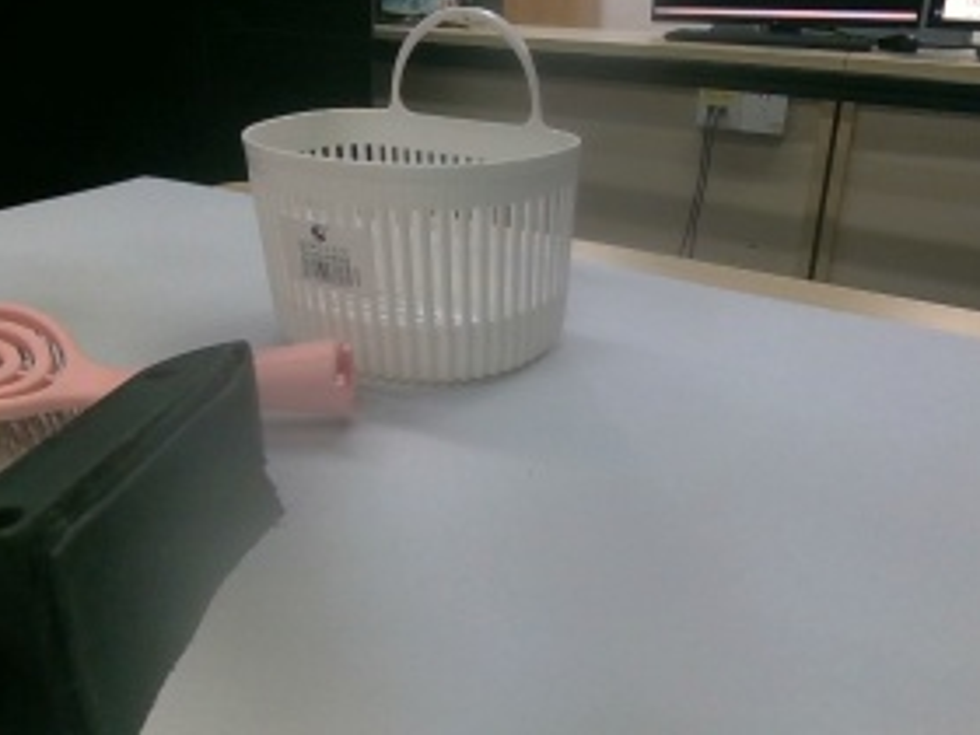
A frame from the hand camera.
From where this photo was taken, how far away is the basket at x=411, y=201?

Approximately 0.299 m

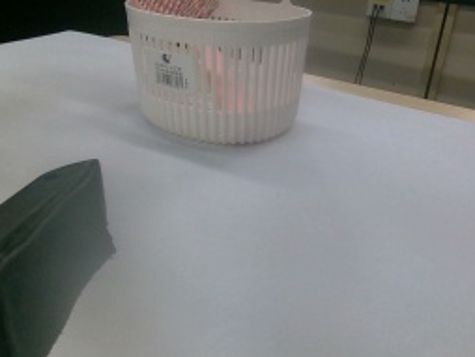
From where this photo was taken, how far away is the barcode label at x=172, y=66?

Approximately 0.305 m

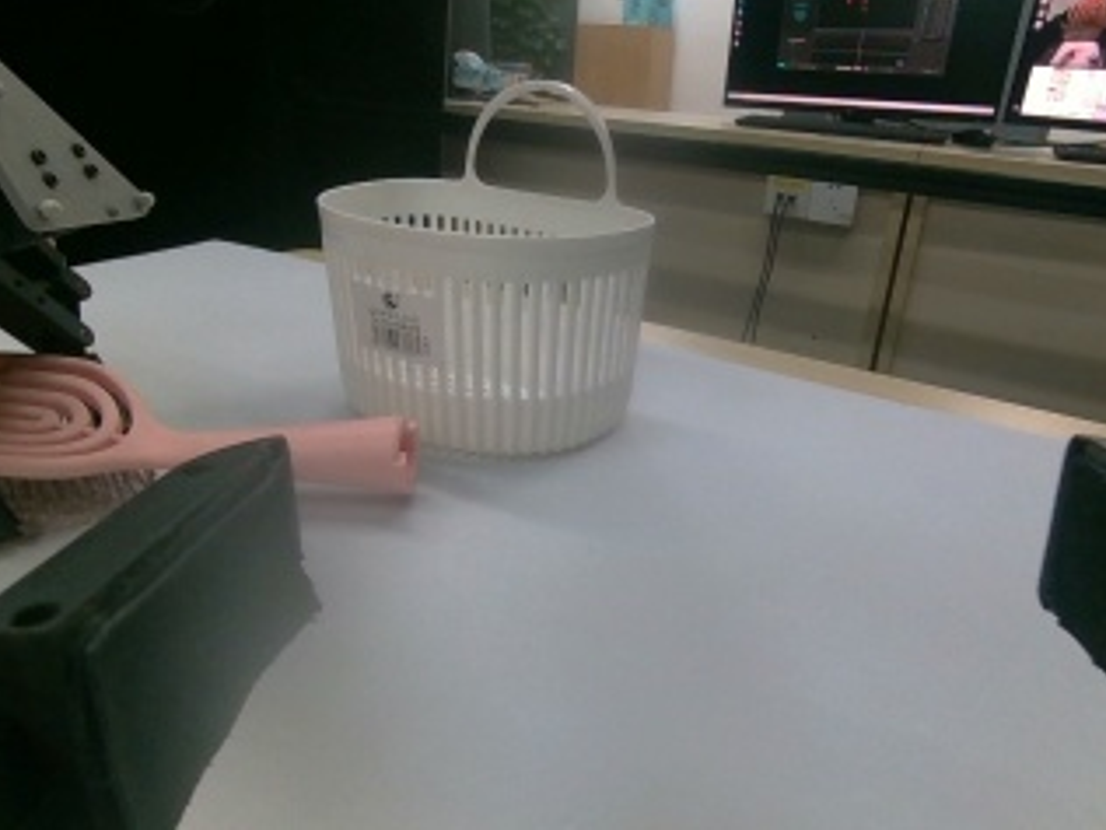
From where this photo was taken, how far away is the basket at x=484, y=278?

Approximately 0.299 m

